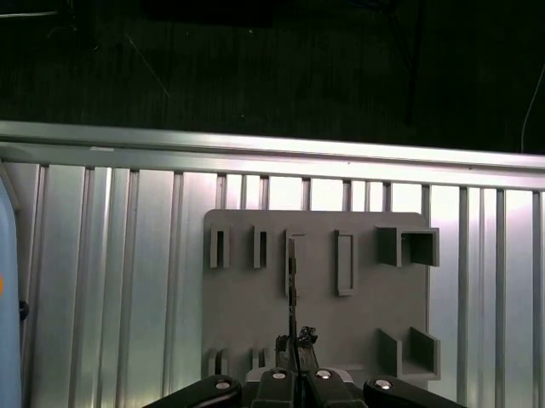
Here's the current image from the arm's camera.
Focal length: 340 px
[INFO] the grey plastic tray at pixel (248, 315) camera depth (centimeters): 30.2
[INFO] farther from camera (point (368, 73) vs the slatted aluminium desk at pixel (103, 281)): point (368, 73)
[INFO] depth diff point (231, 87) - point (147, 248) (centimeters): 83.8
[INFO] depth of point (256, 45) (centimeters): 115.4
